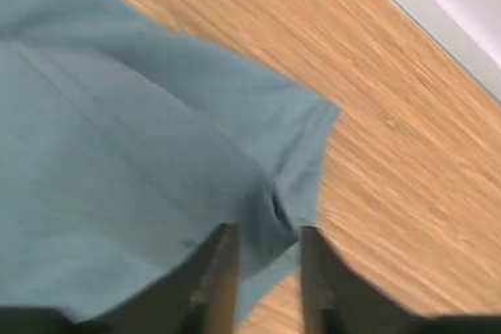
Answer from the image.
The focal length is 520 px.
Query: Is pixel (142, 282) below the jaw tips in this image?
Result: yes
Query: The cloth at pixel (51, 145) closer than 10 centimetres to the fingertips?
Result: no
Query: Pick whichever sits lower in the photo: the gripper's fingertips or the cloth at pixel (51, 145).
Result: the gripper's fingertips
